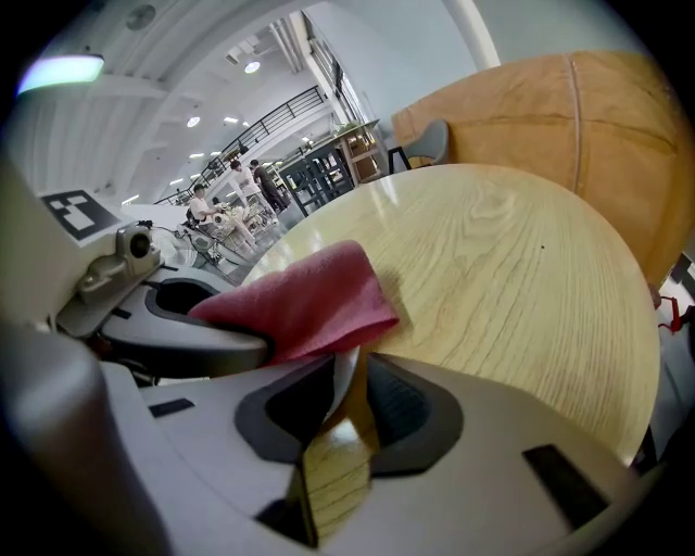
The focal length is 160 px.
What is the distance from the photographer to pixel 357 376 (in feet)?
0.392

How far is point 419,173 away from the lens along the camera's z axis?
13.11 inches

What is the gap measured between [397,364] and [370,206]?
28.7 cm

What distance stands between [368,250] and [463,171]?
0.271m

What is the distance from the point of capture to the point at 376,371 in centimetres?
8.7

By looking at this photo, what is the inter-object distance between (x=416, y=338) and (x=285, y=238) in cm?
39.3

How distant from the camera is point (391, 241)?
200 mm

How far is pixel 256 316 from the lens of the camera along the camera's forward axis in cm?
9.6

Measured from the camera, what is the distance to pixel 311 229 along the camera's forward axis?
14.20 inches

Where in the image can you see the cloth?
[308,302]

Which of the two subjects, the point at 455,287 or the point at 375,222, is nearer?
the point at 455,287

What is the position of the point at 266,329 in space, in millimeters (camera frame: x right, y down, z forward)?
(-56, 39, 99)

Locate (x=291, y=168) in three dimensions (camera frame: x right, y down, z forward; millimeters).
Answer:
(-835, -1471, 2024)

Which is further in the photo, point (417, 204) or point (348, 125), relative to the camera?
point (348, 125)

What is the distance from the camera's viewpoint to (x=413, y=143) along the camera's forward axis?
1.016 meters

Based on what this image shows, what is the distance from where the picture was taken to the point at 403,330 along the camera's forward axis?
117mm

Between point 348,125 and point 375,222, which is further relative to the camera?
point 348,125

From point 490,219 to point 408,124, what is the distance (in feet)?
5.150
